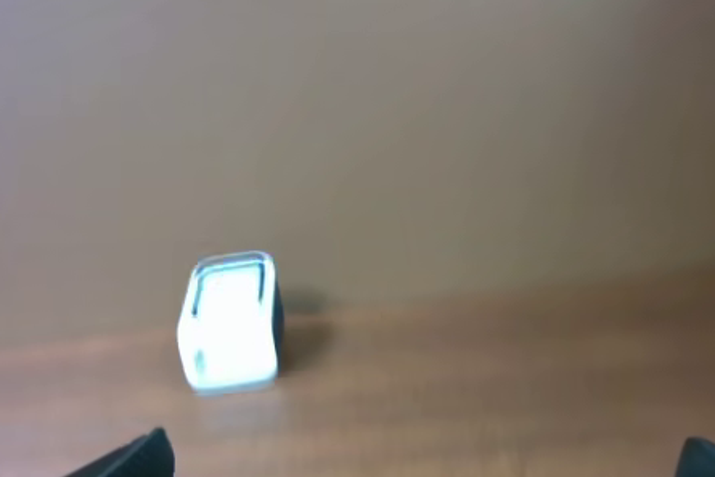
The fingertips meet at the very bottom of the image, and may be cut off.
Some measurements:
### How far left or right should I steer the arm to line up with the white barcode scanner (centimetres)?
18.9 cm to the left.

### Distance the end effector must still advance to draw even with the white barcode scanner (centimetres)?
About 36.3 cm.

